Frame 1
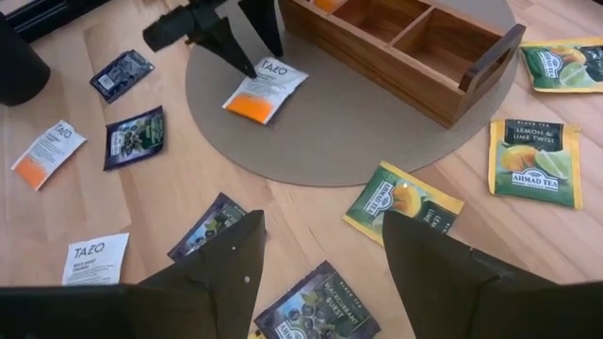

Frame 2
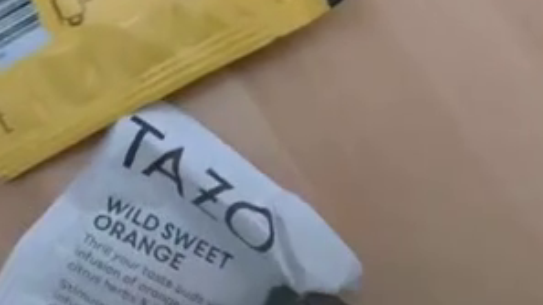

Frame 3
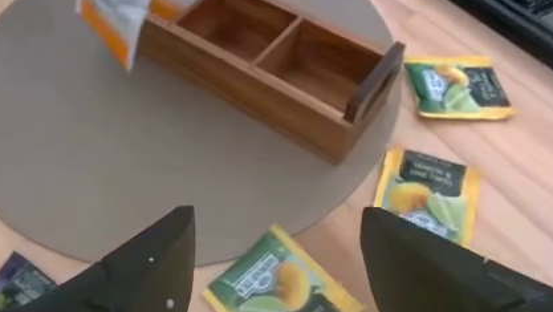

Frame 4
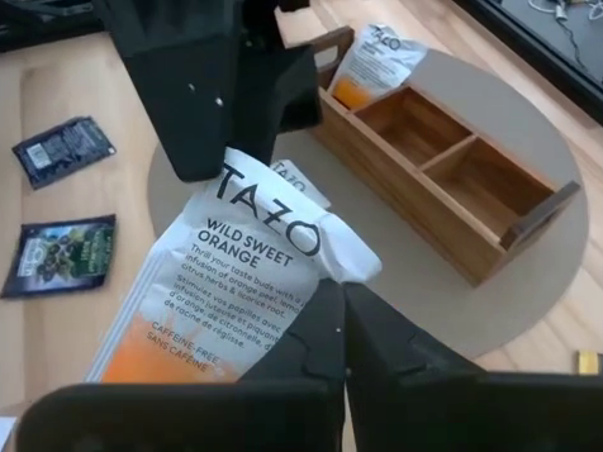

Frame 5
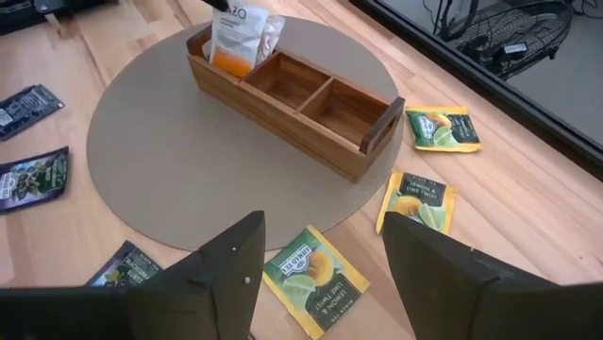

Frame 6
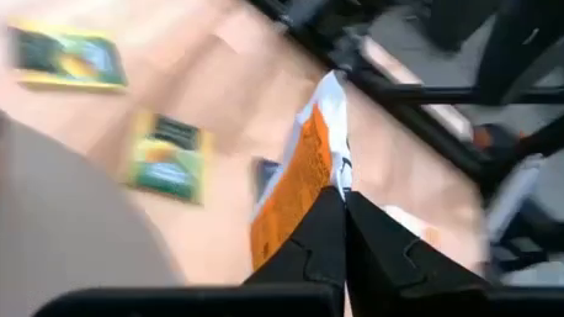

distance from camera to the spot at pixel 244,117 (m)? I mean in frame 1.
about 0.337 m
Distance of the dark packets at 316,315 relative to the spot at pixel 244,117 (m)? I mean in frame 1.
about 0.212 m
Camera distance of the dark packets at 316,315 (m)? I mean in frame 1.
about 0.236 m
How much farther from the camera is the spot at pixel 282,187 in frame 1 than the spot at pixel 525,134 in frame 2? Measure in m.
0.185 m
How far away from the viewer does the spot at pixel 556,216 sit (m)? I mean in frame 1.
about 0.234 m
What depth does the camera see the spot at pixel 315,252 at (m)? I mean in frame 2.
about 0.105 m
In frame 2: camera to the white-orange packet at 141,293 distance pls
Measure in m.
about 0.108 m
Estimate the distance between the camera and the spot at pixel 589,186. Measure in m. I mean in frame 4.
about 0.351 m
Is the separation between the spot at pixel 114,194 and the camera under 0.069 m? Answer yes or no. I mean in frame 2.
no
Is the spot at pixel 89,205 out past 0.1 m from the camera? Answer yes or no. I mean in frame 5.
yes
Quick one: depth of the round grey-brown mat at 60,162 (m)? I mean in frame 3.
about 0.312 m
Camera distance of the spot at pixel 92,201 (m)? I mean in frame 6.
about 0.289 m
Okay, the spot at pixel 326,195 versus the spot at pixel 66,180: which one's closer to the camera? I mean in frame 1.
the spot at pixel 326,195
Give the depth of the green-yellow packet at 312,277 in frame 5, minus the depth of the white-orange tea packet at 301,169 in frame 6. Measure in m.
0.131 m
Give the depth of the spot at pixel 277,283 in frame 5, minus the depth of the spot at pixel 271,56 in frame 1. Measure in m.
-0.106 m
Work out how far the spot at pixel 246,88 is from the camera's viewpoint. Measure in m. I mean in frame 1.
about 0.350 m
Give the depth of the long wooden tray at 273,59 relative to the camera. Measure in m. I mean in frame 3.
about 0.325 m
